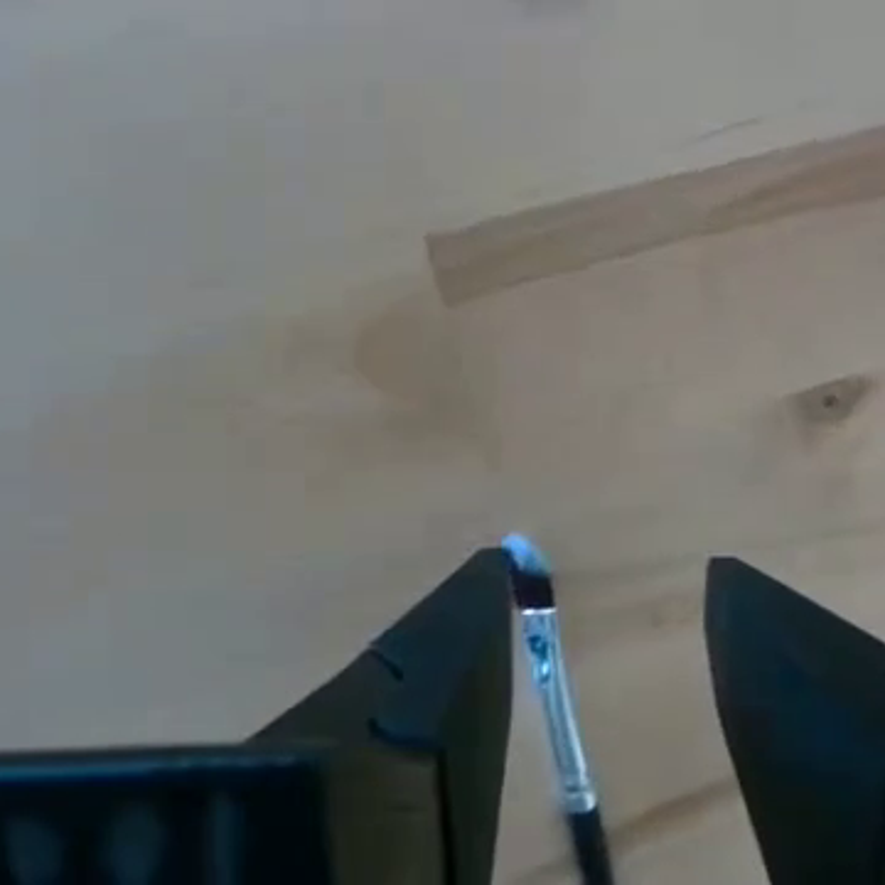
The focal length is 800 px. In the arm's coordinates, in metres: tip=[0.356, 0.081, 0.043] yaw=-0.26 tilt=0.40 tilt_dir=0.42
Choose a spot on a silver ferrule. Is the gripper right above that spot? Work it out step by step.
Silver ferrule: at (537, 618)
Going straight down, the gripper lands at: (550, 541)
Offset right in the picture ≈ -0.002 m
Offset up in the picture ≈ -0.014 m
Picture right, in the arm's axes = (cos(yaw), sin(yaw)) = (cos(-0.26), sin(-0.26)) = (0.966, -0.257)
Picture up, in the arm's axes = (-sin(yaw), cos(yaw)) = (0.257, 0.966)
Move = offset right × picture right + offset up × picture up = -0.002 × (0.966, -0.257) + (-0.014) × (0.257, 0.966) = (-0.006, -0.013) m
New position = tip + move = (0.356, 0.081) + (-0.006, -0.013) = (0.350, 0.068) m
Distance to move = √((-0.006)² + (-0.013)²) = 0.014 m
Lined up (within 0.02 m)? 0.014 < 0.02, so yes
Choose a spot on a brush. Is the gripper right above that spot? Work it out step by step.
Brush: at (571, 778)
Going straight down, the gripper lands at: (550, 541)
Offset right in the picture ≈ 0.005 m
Offset up in the picture ≈ -0.045 m
Picture right, in the arm's axes = (cos(yaw), sin(yaw)) = (cos(-0.26), sin(-0.26)) = (0.966, -0.257)
Picture up, in the arm's axes = (-sin(yaw), cos(yaw)) = (0.257, 0.966)
Move = offset right × picture right + offset up × picture up = 0.005 × (0.966, -0.257) + (-0.045) × (0.257, 0.966) = (-0.007, -0.045) m
New position = tip + move = (0.356, 0.081) + (-0.007, -0.045) = (0.349, 0.036) m
Distance to move = √((-0.007)² + (-0.045)²) = 0.046 m
Lined up (within 0.02 m)? 0.046 ≥ 0.02, so no
